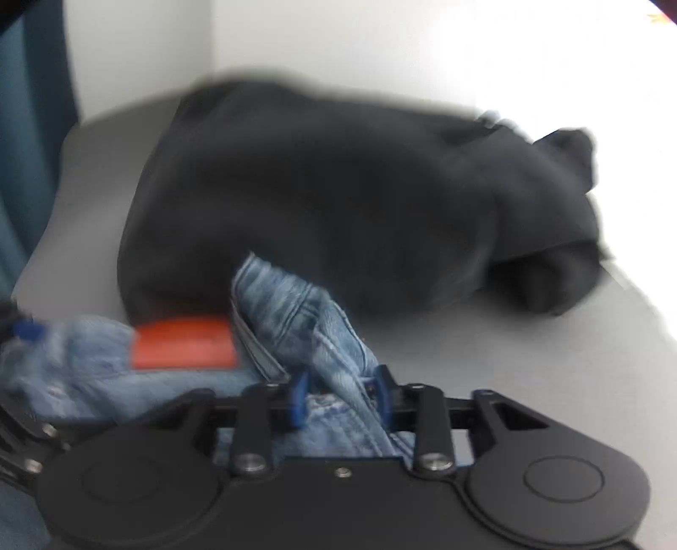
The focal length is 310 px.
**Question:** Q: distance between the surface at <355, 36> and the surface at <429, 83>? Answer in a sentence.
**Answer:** The estimated distance from the surface at <429, 83> to the surface at <355, 36> is 5.6 inches.

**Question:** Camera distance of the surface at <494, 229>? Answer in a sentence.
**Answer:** Along the camera's viewing axis, the surface at <494, 229> is 9.0 inches out.

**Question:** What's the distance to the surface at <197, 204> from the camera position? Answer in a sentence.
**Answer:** The surface at <197, 204> has a depth from the camera of 7.5 inches.

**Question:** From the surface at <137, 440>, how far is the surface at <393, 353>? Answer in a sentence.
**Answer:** The actual distance between the surface at <137, 440> and the surface at <393, 353> is close to 8.1 inches.

